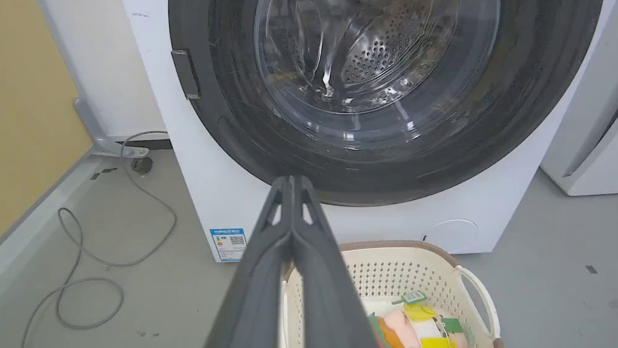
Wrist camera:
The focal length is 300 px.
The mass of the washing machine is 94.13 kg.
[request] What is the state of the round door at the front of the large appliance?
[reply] Shut
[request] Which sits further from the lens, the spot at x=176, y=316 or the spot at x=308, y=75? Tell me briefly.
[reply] the spot at x=176, y=316
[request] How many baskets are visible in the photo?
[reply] There is one basket visible.
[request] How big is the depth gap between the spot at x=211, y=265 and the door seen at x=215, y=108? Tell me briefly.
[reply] 30.6 cm more distance.
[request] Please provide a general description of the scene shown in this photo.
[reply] A white front-loading washing machine with a dark round door stands on a grey floor, and a cream-coloured perforated basket holding colourful items sits in front of it. A grey gripper extends into the view from the bottom, and a grey cable lies loosely on the floor to the left.
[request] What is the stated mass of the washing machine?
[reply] The stated mass of the washing machine is 94.13 kg.
